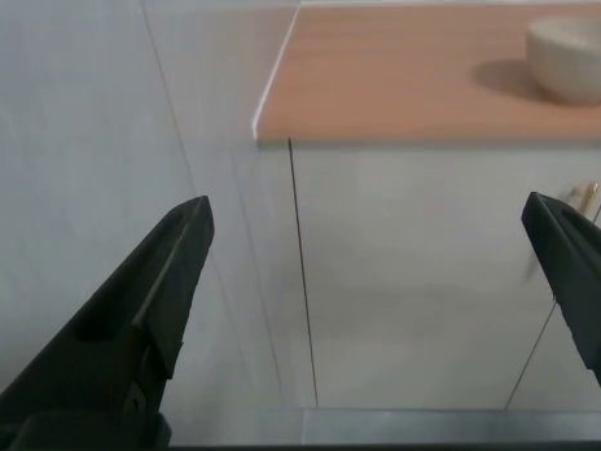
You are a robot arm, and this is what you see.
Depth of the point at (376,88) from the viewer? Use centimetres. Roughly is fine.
Close to 54 cm.

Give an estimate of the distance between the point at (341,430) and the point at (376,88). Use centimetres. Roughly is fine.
It comes to 77 cm.

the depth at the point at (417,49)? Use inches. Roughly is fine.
Close to 26 in.

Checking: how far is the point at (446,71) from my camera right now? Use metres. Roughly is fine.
It's 0.59 m away.

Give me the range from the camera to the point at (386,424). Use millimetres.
Depth: 961 mm.

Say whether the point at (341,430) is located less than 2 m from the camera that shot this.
Yes.

